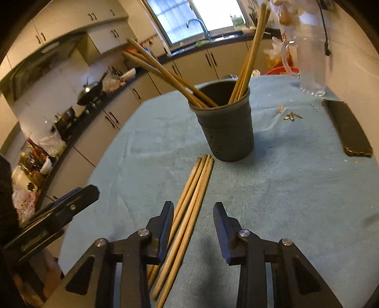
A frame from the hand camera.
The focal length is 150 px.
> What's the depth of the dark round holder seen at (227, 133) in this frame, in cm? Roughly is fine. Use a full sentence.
The camera sees the dark round holder seen at (227, 133) at a depth of 17 centimeters.
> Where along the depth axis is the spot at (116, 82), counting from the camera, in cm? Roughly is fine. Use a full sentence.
The z-distance from the camera to the spot at (116, 82) is 119 centimeters.
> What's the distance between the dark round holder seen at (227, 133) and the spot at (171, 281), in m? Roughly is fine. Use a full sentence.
The 3D distance between the dark round holder seen at (227, 133) and the spot at (171, 281) comes to 0.20 meters.
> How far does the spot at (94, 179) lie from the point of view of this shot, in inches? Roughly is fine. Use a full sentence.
Looking through the camera, the spot at (94, 179) is about 14 inches away.
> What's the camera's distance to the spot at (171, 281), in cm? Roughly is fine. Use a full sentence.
The range from the camera to the spot at (171, 281) is 14 centimeters.
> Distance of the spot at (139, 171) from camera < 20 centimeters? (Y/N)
N
